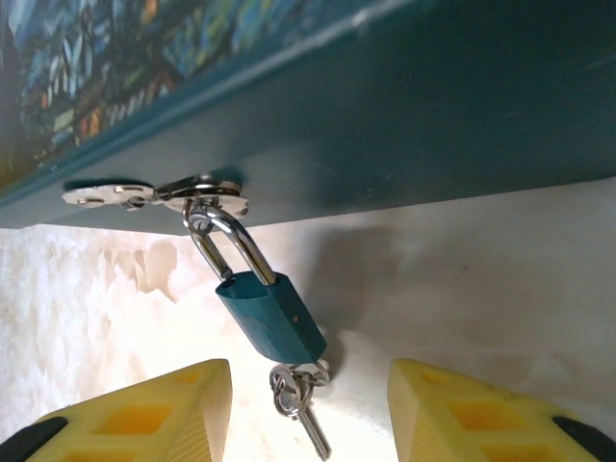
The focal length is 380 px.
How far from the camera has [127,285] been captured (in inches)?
7.71

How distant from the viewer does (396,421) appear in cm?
8.7

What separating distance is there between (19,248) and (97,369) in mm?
186

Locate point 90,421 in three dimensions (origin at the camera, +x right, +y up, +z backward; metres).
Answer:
(-0.037, -0.032, -0.063)

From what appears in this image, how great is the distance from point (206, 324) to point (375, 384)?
77mm

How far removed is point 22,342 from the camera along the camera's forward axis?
0.30 meters

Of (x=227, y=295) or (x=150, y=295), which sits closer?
(x=227, y=295)

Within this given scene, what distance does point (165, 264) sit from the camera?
0.574ft

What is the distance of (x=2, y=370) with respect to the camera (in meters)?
0.32

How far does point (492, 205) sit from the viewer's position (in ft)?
0.29

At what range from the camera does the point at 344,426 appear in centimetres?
10.7

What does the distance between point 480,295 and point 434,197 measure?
0.03 metres

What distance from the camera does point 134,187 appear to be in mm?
67

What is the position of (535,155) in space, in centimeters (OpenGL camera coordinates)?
(3.7, 1.3, -6.1)

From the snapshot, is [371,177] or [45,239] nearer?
[371,177]

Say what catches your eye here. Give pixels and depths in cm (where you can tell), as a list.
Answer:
- hasp [159, 192]: 7.2 cm
- ring [286, 390]
- desk [500, 260]: 8.6 cm
- key [312, 430]: 11.3 cm

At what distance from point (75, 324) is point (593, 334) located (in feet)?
0.85

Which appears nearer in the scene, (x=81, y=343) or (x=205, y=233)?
(x=205, y=233)
